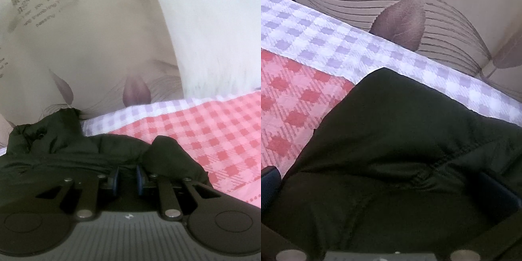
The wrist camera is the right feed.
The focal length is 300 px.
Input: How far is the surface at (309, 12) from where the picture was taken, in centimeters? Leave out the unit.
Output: 31.3
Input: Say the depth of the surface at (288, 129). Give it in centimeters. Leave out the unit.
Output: 17.7
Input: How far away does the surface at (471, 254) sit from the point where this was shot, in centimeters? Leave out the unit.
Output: 6.6
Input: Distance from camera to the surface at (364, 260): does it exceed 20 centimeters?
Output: No
